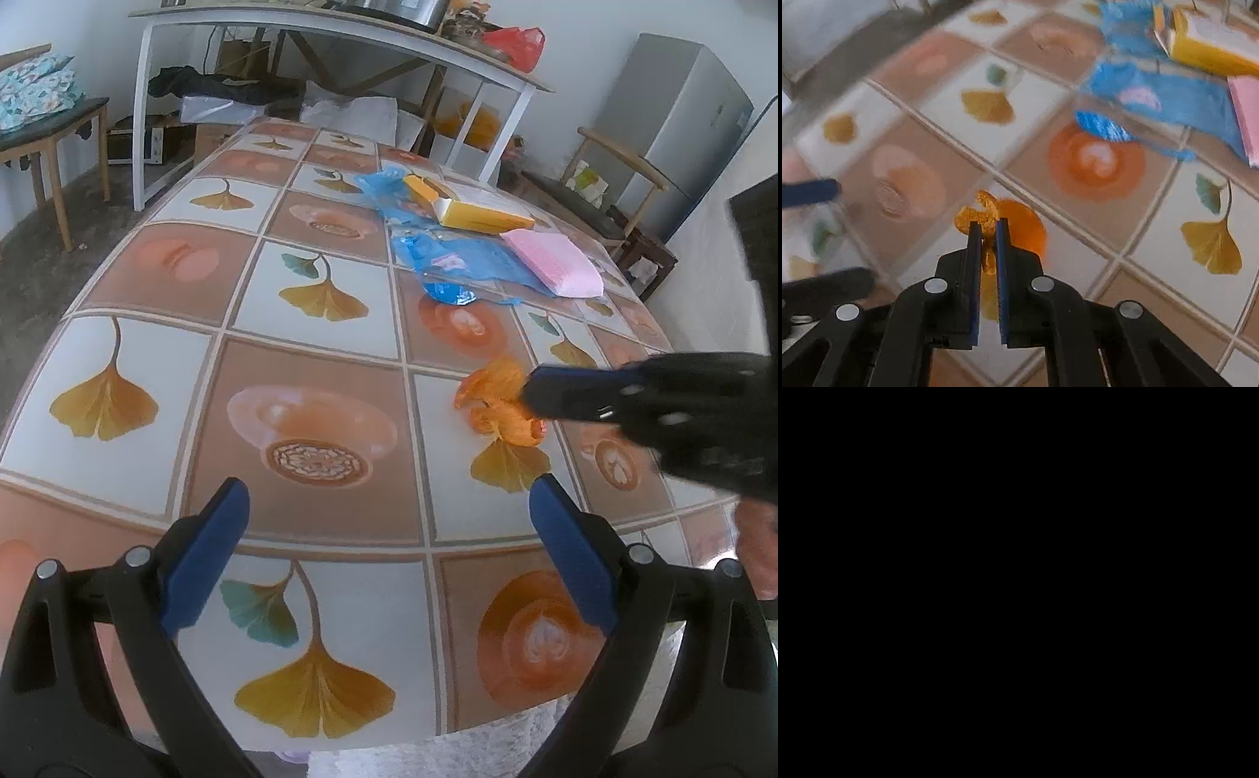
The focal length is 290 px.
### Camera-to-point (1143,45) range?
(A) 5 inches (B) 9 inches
B

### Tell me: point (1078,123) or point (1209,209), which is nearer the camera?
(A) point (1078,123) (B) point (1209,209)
B

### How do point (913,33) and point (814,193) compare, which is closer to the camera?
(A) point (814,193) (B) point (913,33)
A

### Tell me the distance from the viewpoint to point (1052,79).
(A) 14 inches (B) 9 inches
B

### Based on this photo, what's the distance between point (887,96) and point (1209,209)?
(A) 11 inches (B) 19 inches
A

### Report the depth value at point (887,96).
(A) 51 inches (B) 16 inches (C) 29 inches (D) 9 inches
D

